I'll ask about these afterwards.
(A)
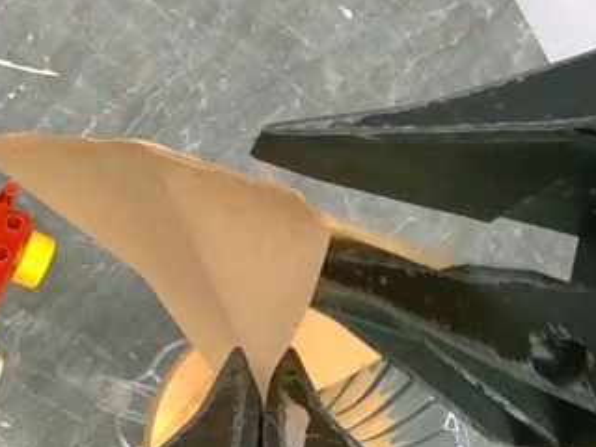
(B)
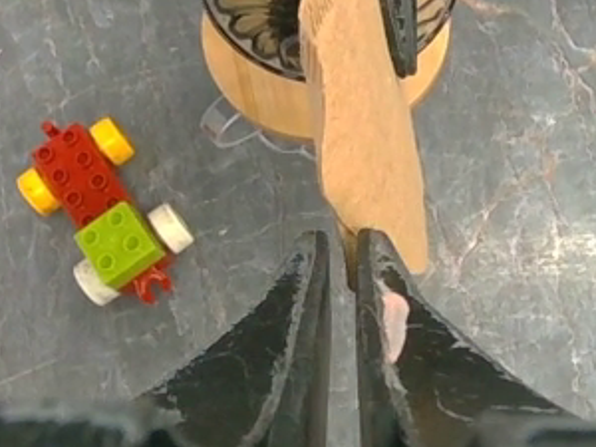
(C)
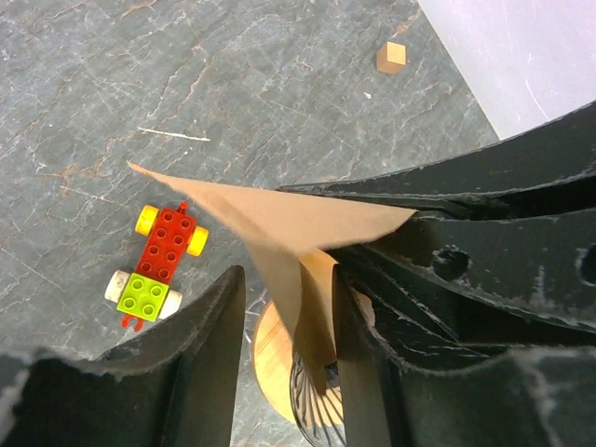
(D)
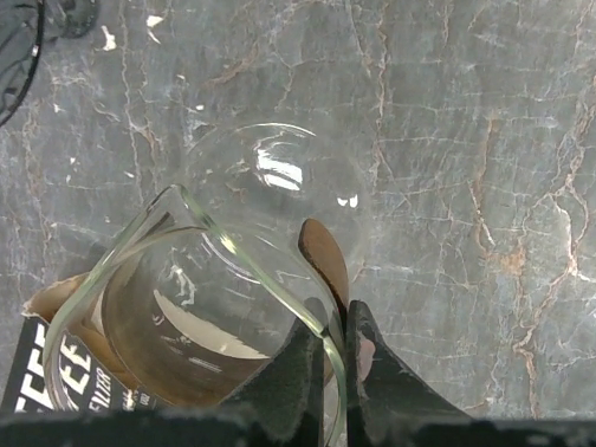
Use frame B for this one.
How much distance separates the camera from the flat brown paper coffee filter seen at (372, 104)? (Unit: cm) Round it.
I'd say 16cm.
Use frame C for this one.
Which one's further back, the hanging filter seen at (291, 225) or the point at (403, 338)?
Probably the hanging filter seen at (291, 225).
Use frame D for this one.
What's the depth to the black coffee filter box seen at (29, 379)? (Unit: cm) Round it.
It's roughly 26cm from the lens.
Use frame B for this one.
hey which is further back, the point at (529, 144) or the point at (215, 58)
The point at (529, 144) is deeper.
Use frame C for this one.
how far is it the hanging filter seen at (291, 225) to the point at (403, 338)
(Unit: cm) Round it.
It's about 5cm.
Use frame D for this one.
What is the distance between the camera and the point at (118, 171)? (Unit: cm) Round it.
The camera is 27cm from the point at (118, 171).
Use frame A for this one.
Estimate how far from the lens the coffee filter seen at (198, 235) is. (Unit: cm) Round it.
Looks like 14cm.
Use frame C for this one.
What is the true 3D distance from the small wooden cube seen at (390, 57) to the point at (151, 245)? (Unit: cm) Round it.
Roughly 34cm.
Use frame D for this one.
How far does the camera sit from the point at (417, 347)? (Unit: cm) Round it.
The camera is 26cm from the point at (417, 347).
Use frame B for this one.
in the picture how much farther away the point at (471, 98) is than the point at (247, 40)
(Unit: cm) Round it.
14cm farther.
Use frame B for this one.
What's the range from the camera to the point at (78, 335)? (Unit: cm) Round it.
Approximately 49cm.
